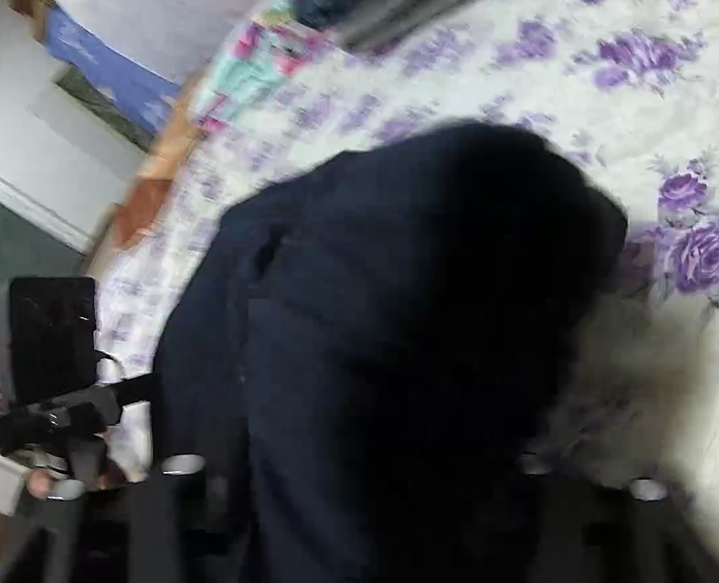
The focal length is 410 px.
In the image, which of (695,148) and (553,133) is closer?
(695,148)

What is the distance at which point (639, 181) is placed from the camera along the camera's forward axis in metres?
0.11

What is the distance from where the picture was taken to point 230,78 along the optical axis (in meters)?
0.65

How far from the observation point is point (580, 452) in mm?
87

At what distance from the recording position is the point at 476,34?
238 millimetres

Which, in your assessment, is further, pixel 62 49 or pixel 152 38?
pixel 62 49

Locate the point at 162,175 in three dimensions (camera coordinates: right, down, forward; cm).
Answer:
(-45.0, -26.3, 83.4)

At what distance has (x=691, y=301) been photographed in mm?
81

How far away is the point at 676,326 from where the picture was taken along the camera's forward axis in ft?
0.27

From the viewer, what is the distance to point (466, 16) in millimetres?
265

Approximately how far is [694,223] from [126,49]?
5.032 feet

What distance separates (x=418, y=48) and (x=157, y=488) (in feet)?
1.15

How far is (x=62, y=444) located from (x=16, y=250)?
1.88 metres

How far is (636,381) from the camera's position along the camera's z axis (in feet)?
0.28

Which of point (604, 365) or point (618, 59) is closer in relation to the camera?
point (604, 365)

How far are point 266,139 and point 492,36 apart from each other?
0.999 ft

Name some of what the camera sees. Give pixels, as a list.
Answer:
- pants (394, 335)

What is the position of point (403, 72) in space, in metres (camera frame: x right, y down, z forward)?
(0.036, -0.178, 0.299)
